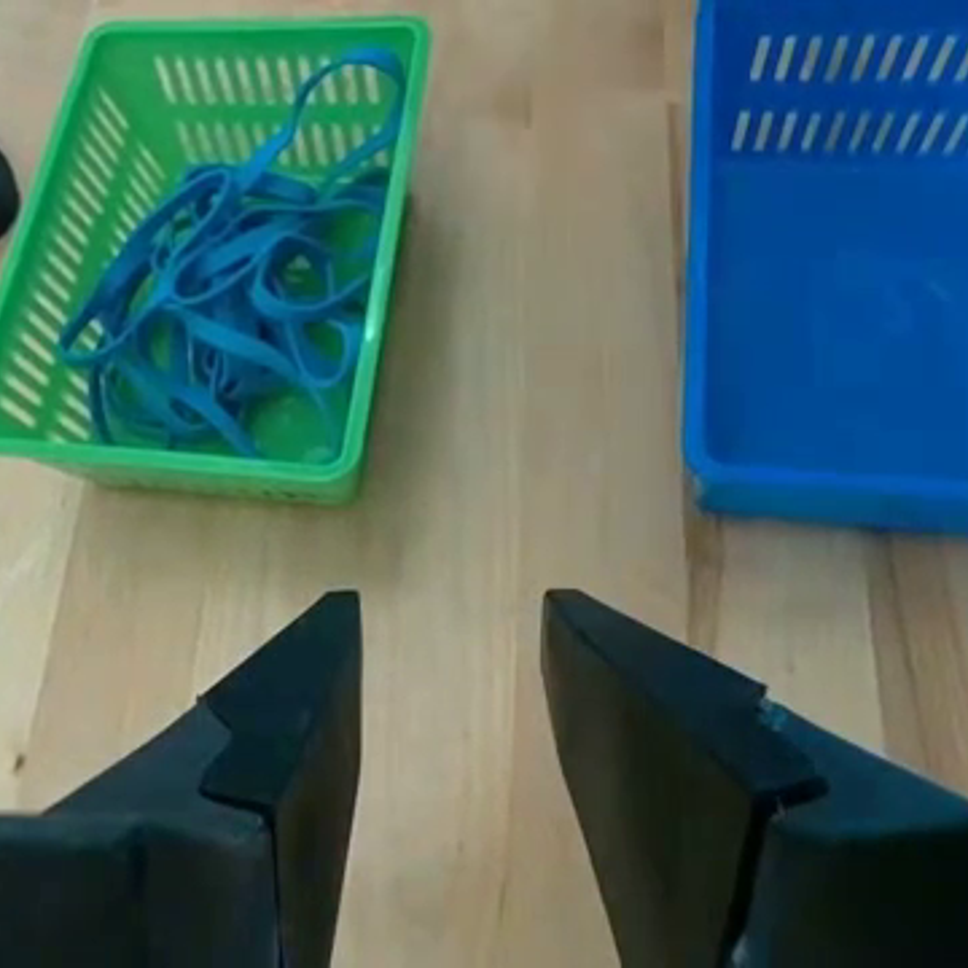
Prompt: Left or right: which way must the jaws travel to line up with the blue basket at <958, 337>?
Response: Right

Prompt: Distance, please: fingertips to the green basket at <186, 82>. (in centimeters)
Response: About 24.8 cm

Prompt: Relative to the claw's center line in the wrist camera, how far up or down is the blue basket at <958, 337>? (in centimeters)
Response: 1.1 cm up

Prompt: What is the remaining forward travel for the fingers to reach the blue basket at <958, 337>? (in centimeters)
Response: About 15.9 cm

